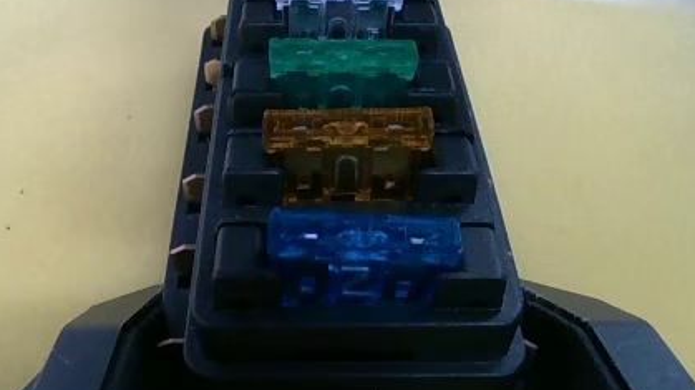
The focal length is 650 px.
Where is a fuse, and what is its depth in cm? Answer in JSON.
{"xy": [332, 258], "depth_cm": 7.1}
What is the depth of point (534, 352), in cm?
8.1
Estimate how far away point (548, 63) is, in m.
0.157
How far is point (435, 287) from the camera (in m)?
0.073
